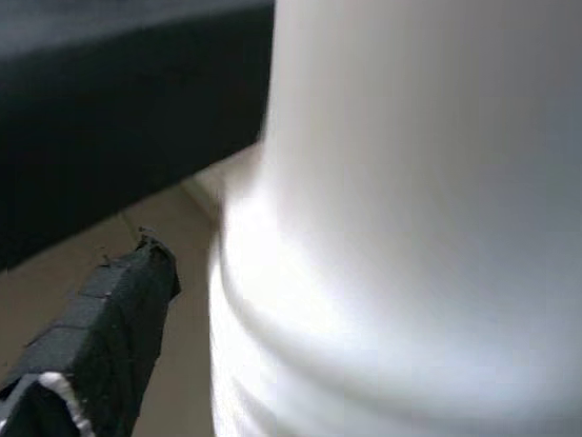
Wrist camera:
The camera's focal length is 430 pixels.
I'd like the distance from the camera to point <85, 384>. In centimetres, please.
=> 6.2 centimetres
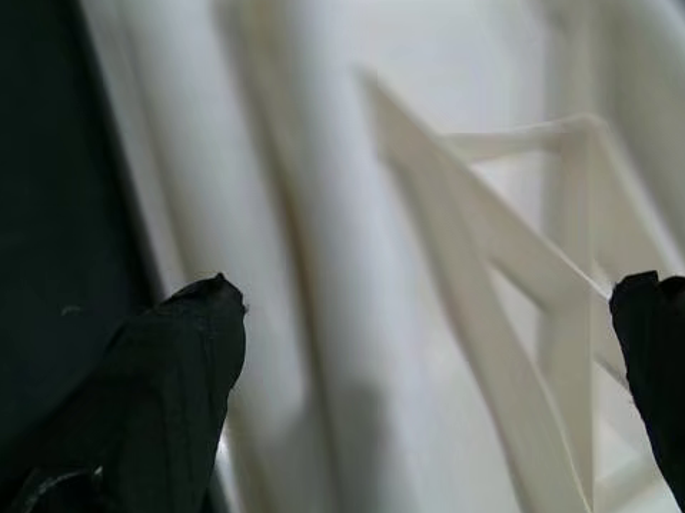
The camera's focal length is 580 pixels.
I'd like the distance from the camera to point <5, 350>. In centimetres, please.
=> 18.3 centimetres
